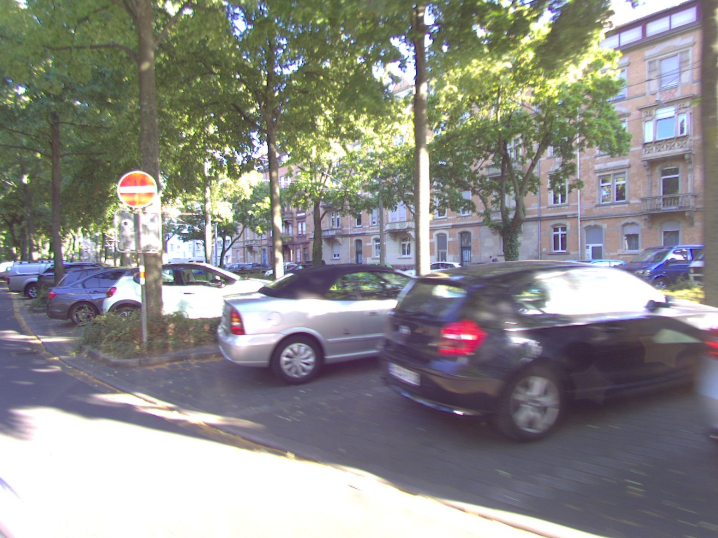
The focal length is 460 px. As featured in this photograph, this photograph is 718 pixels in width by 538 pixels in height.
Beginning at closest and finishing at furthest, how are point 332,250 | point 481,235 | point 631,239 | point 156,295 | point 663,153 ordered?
point 156,295 → point 663,153 → point 631,239 → point 481,235 → point 332,250

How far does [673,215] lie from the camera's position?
2974 centimetres

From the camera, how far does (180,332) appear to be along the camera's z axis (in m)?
7.75

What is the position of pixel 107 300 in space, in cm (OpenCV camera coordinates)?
(-532, 65, 988)

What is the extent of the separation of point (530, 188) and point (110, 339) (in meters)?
22.6

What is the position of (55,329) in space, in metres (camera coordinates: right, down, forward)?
(-7.88, 1.52, 12.13)

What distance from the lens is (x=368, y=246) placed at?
175ft

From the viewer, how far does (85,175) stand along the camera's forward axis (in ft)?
70.4

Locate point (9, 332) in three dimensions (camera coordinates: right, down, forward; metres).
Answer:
(-8.96, 1.58, 12.01)

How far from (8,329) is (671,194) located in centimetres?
3992

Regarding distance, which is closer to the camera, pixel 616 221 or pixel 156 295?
pixel 156 295

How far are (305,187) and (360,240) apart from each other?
23528mm

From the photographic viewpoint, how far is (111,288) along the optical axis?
995 cm

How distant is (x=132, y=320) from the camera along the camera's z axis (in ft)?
32.1

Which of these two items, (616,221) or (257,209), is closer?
(616,221)

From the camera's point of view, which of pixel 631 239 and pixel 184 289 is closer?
pixel 184 289

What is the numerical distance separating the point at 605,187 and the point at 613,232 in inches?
135

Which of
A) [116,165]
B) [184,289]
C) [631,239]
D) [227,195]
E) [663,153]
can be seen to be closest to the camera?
[184,289]

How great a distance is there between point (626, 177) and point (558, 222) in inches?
223

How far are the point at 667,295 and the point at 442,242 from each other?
41.4m

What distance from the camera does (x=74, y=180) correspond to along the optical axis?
2178cm

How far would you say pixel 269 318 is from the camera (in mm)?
5455

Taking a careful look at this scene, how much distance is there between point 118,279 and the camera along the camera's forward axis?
10140 mm
